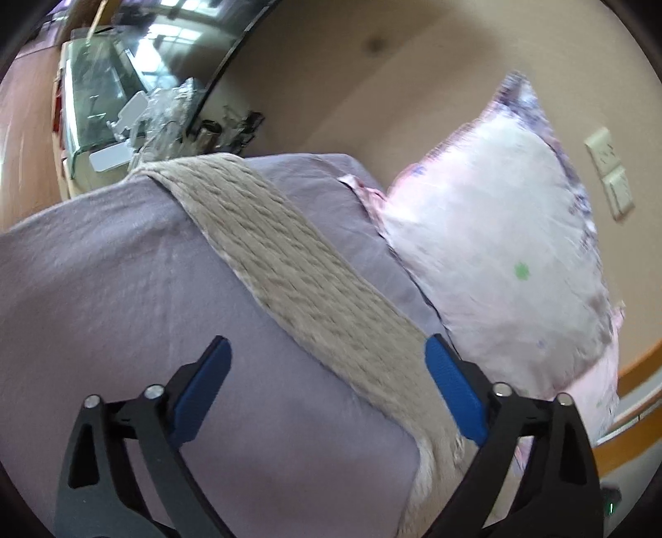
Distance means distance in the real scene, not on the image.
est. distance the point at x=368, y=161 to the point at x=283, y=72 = 30 cm
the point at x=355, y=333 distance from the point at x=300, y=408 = 8 cm
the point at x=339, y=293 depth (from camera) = 21 cm
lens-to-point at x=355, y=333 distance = 20 cm
